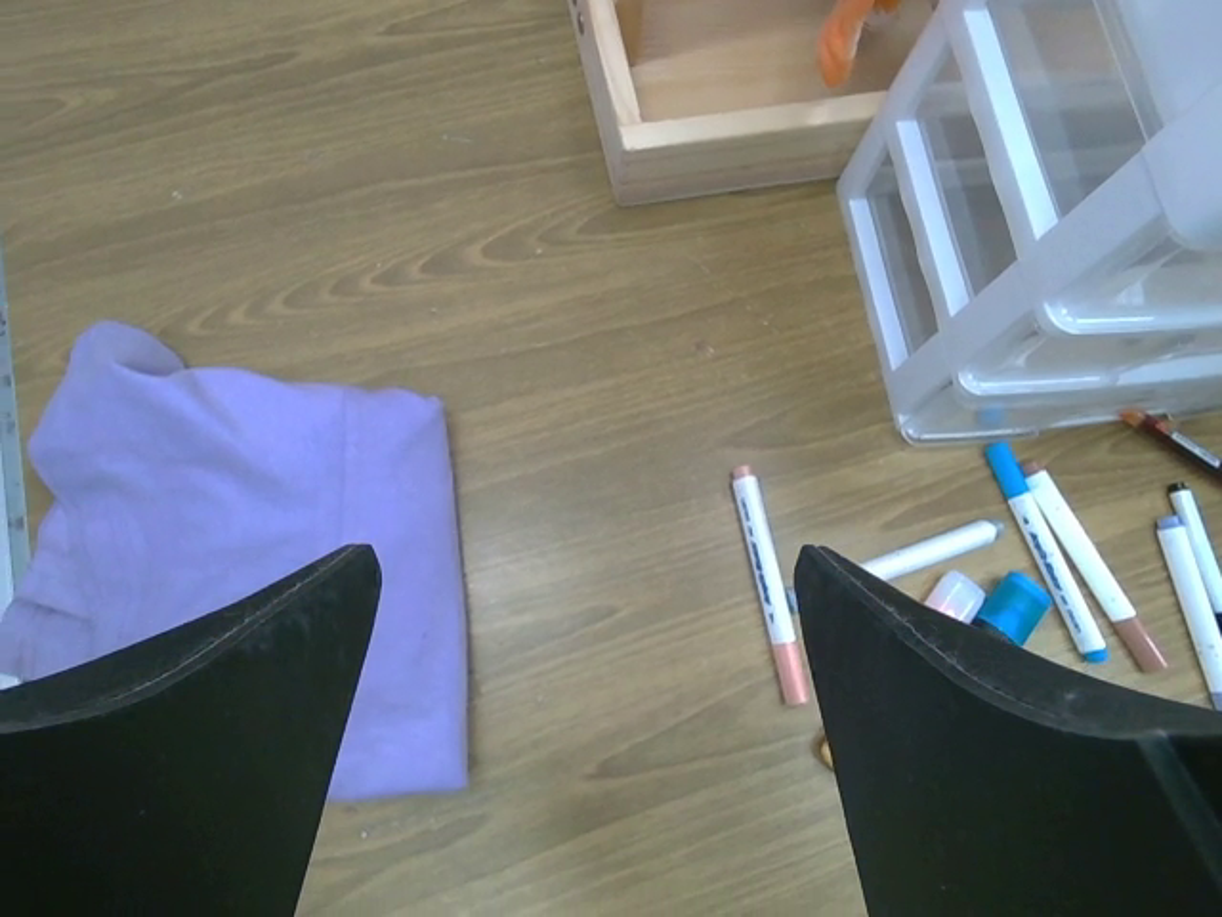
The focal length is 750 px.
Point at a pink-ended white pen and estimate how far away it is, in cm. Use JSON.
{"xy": [787, 654], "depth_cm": 37.1}
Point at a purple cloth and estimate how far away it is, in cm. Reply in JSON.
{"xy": [201, 482], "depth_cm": 34.5}
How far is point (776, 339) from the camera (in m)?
0.42
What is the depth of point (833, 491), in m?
0.40
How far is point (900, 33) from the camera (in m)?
0.48
